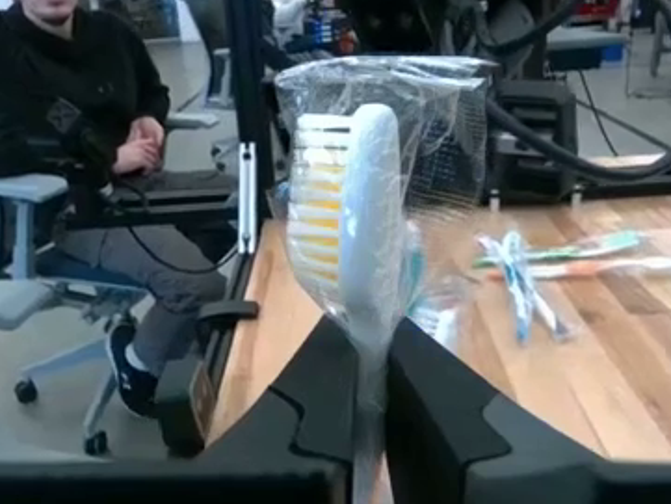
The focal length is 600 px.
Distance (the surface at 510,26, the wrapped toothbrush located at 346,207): 12 inches
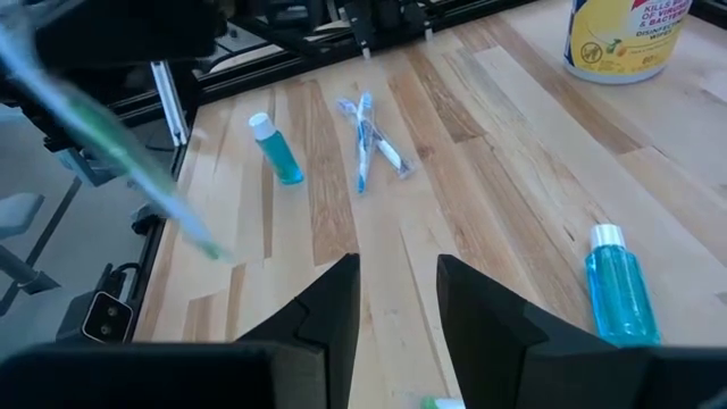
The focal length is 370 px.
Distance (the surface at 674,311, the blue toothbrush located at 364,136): 13 inches
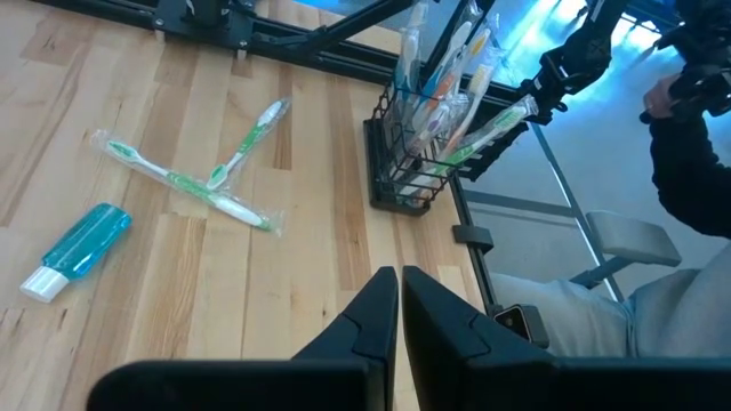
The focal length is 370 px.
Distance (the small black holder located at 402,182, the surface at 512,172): 71 inches
